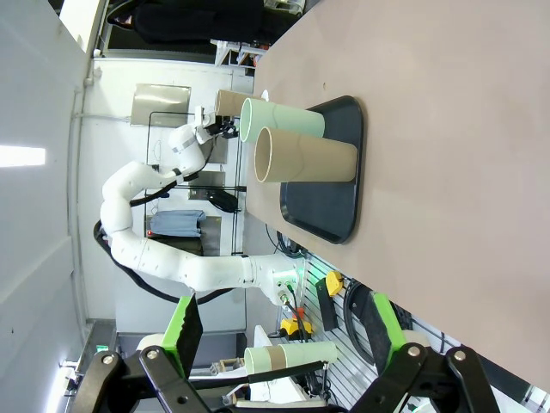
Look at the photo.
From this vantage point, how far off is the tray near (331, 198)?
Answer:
1.9 feet
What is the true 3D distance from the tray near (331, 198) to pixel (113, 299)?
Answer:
14.8 feet
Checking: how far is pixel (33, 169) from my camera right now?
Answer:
8.0 feet
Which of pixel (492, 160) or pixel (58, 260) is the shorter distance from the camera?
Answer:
Pixel (492, 160)
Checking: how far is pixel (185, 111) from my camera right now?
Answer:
12.8 feet
